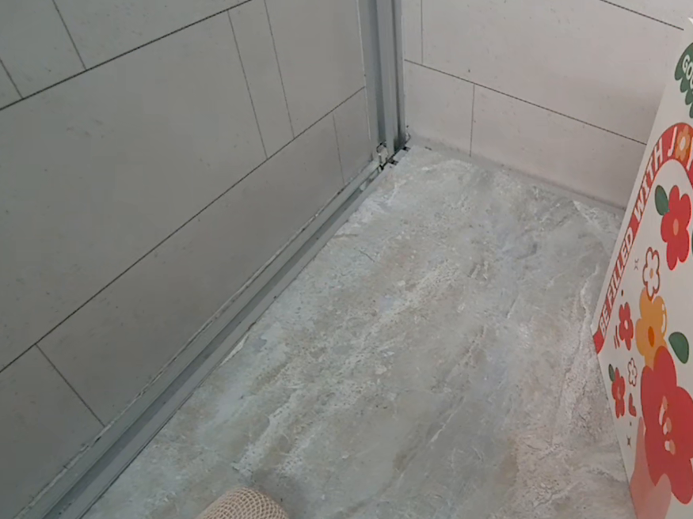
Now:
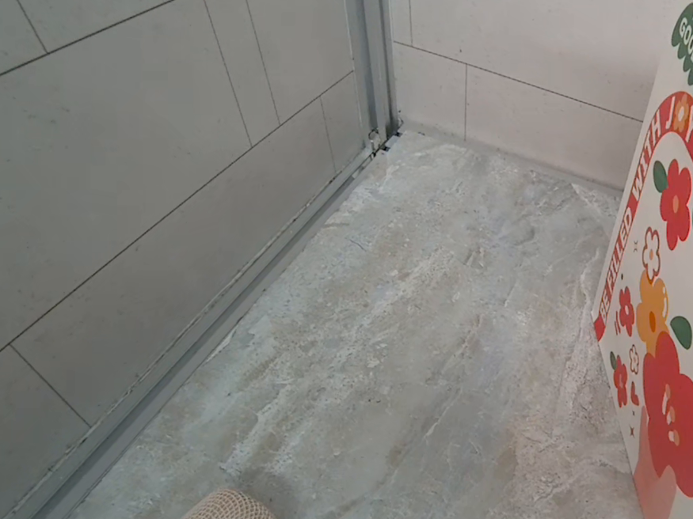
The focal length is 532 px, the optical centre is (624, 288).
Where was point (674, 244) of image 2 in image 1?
[673, 264]
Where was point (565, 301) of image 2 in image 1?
[566, 315]
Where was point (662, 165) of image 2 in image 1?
[663, 190]
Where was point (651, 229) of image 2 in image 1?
[652, 249]
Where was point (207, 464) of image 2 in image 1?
[219, 464]
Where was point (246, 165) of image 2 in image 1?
[262, 176]
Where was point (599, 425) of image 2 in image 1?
[597, 434]
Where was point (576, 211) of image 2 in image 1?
[577, 227]
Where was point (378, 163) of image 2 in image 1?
[387, 176]
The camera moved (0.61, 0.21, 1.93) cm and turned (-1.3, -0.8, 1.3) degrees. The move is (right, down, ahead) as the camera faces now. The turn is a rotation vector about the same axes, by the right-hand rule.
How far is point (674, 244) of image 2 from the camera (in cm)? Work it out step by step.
Match in image 1: (673, 264)
Lens distortion: small
With the camera's turn undone = (673, 264) rotated by (1.3, 0.8, -1.3) degrees = (680, 251)
Disparity in y = 251 − 244 = 7 px, too small to triangulate
Depth by eye ≈ 30.8 cm
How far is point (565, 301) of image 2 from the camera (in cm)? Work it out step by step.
Match in image 1: (566, 315)
Lens distortion: small
With the camera's turn undone = (566, 315) rotated by (1.3, 0.8, -1.3) degrees = (574, 304)
Disparity in x = 574 − 565 = 9 px, too small to triangulate
Depth by eye ≈ 50.6 cm
